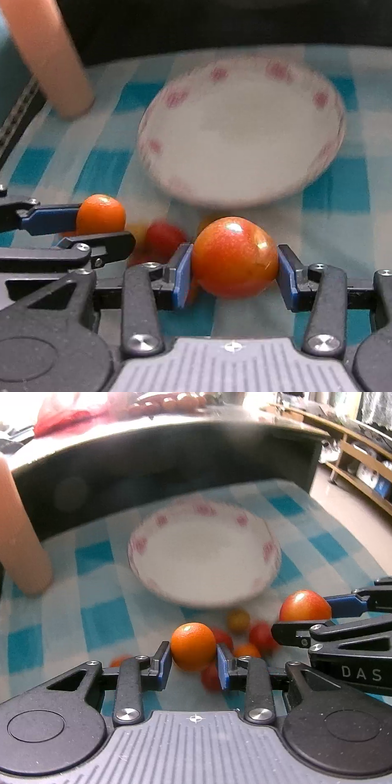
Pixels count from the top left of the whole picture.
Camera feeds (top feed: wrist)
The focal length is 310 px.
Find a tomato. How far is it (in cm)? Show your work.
Location: (234, 256)
Opposite edges: (235, 216), (235, 299)
Span in pixels = 299 - 216 = 83 px
Actual span ~ 3.5 cm
Depth = focal length * actual span / span in pixels = 310 * 3.5 / 83 = 13.1 cm
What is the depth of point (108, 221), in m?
0.18
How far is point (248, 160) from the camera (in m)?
0.26
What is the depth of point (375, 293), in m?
0.08
